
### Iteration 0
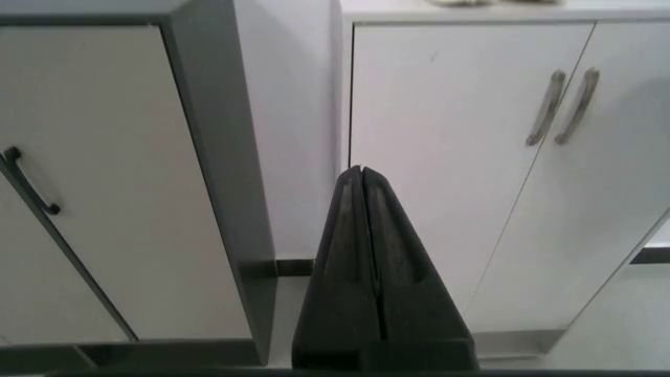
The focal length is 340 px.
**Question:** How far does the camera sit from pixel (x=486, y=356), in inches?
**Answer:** Roughly 30.9 inches.


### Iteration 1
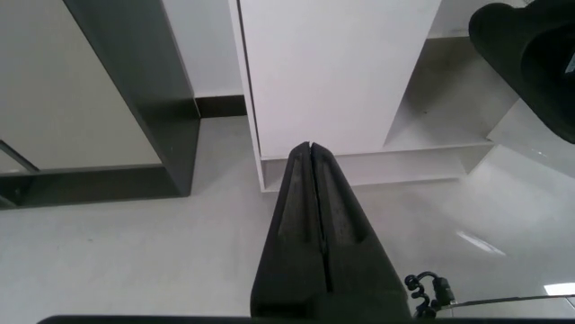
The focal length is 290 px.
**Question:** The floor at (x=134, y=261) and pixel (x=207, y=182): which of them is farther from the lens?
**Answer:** Pixel (x=207, y=182) is the farther one.

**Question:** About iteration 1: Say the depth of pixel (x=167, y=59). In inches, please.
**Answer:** Close to 23.6 inches.

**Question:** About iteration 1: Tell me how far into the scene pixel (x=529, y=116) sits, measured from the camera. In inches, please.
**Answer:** That's 20.1 inches.

